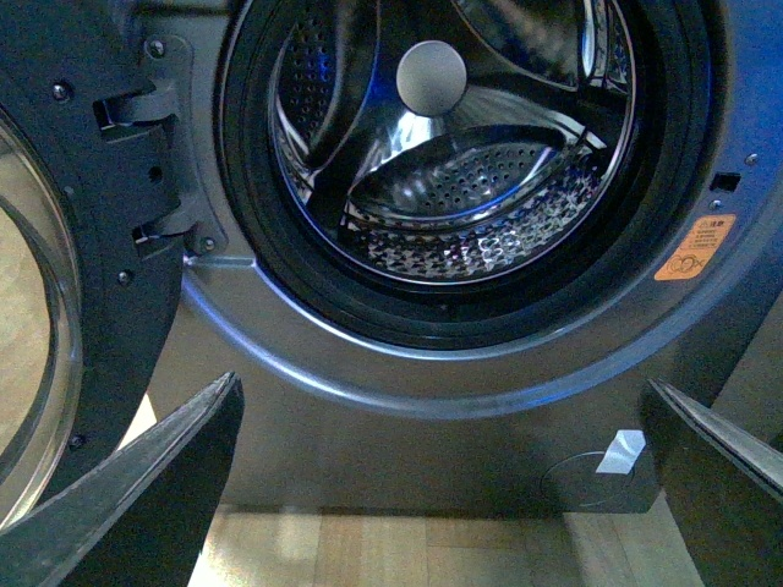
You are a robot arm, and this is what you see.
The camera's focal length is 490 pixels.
**Question:** Would you say the washing machine at (405,416) is less than 100 centimeters from the gripper's fingertips?
A) Yes
B) No
**Answer:** A

